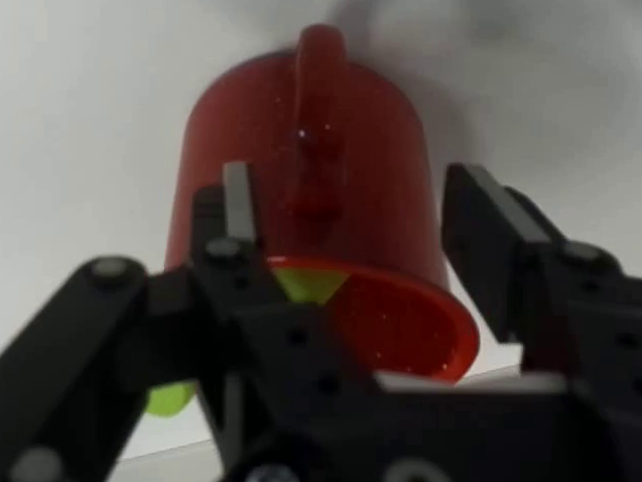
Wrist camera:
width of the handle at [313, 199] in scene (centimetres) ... 1.3
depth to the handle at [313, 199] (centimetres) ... 18.2
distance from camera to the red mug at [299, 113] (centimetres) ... 18.9
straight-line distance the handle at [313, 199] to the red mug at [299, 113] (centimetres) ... 2.3
